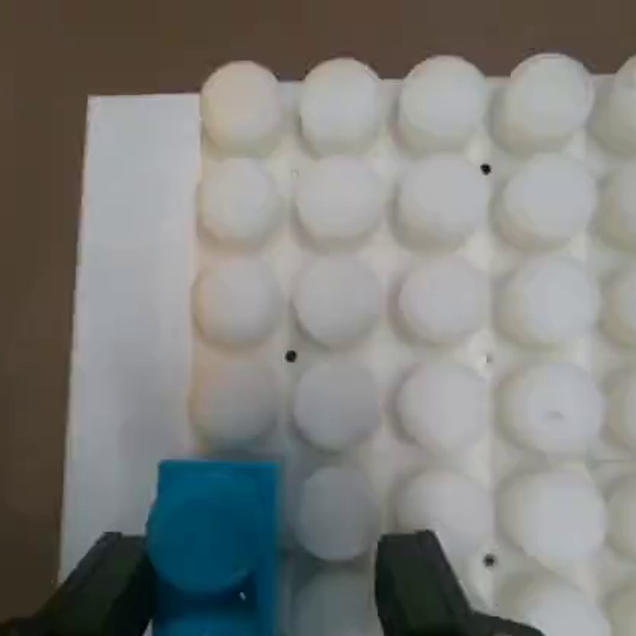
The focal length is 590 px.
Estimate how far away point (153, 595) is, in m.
0.132
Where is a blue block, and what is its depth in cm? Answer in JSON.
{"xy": [212, 521], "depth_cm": 13.0}
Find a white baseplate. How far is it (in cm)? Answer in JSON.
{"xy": [585, 434], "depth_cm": 16.4}
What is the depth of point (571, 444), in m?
0.164
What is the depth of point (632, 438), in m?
0.166
